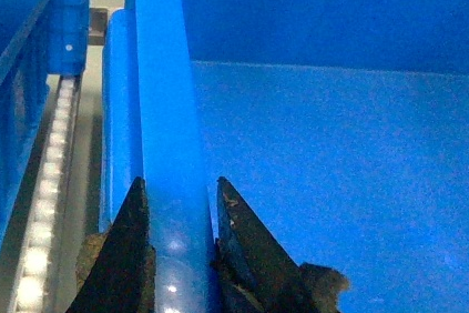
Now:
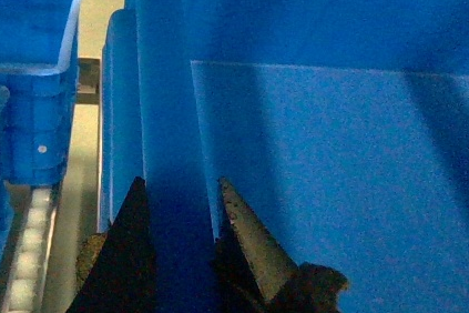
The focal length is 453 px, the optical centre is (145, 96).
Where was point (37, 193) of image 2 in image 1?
[64, 82]
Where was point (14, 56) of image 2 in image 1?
hidden
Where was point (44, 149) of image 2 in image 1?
[70, 47]
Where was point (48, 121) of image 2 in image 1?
[73, 26]
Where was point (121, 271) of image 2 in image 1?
on the gripper
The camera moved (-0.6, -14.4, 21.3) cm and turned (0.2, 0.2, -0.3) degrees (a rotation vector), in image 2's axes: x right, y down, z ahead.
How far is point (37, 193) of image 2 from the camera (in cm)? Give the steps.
Match in image 1: (64, 82)
Lens distortion: small
With the camera's turn undone = (64, 82) rotated by (-0.2, -0.2, 0.3) degrees = (62, 83)
Disparity in y = 83 − 193 = -110 px
Pixels from centre = 83 − 96 = -13 px
Depth = (focal length × move down − pixels from centre × move ahead) / disparity = (453 × (-14.4) − (-13) × 21.3) / (-110) = (-6523.2 − (-276.9)) / (-110) = -6246.3 / (-110) = 56.8 cm
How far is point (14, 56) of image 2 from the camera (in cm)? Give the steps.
Match in image 1: hidden, so can't triangulate
Depth ≈ 90.9 cm
